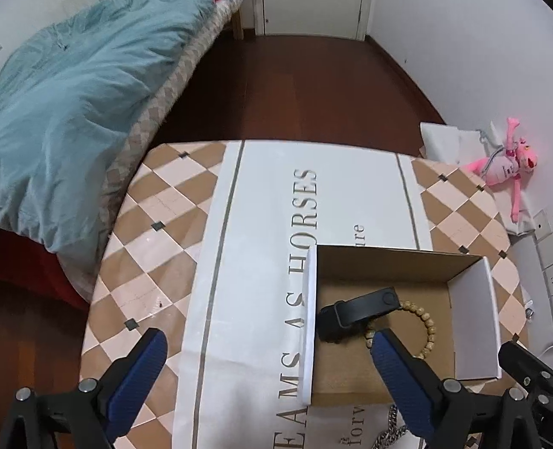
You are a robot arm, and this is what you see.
**Between the spot at 86,197 and the spot at 188,88, which is further from where the shot was taken?
a. the spot at 188,88 b. the spot at 86,197**
a

**how far is the spot at 188,88 from the spot at 86,197 in real life
a. 51.5 inches b. 35.8 inches c. 74.1 inches d. 24.8 inches**
a

**I need to know which of the spot at 340,311 and the spot at 307,63 is farther from the camera.
a. the spot at 340,311 b. the spot at 307,63**
b

